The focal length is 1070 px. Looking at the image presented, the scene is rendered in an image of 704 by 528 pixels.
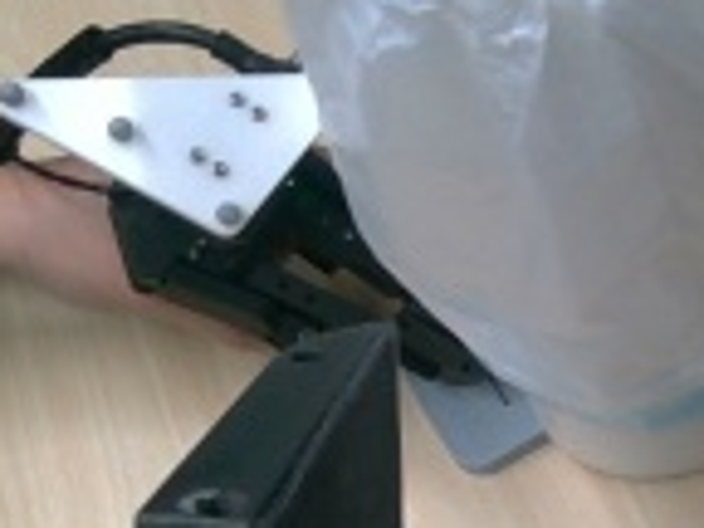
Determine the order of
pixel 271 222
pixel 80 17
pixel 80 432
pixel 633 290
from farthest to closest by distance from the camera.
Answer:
pixel 80 17, pixel 80 432, pixel 271 222, pixel 633 290

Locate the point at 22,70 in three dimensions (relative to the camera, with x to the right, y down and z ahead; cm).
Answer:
(-15.8, -9.5, 58.5)

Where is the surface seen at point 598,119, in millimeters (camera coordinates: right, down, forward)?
(44, -26, 188)

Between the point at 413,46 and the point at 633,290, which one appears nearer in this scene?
the point at 413,46

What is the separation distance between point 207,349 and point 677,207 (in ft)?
0.918

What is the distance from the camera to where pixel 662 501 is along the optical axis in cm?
36.1

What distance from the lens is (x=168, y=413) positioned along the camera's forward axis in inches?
17.58

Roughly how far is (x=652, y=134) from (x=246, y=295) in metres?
0.201

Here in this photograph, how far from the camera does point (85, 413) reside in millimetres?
458

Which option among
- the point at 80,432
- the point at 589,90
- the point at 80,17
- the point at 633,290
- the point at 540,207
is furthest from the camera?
the point at 80,17

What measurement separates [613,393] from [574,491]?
0.347 feet

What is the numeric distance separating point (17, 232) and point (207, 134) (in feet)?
0.378

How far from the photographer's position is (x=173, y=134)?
315 millimetres

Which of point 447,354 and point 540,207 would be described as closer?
point 540,207

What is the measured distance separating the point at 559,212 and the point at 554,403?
113 mm

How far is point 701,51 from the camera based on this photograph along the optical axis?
0.575 ft

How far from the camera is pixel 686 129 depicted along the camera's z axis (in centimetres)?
19.1

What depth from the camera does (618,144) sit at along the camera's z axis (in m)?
0.193

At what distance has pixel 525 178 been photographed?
0.669 feet

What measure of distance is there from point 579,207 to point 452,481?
0.203 metres

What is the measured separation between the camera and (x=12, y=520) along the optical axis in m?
0.440

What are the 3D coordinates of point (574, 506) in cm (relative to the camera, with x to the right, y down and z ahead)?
(7.9, 8.7, 37.0)

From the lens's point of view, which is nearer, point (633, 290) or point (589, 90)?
point (589, 90)
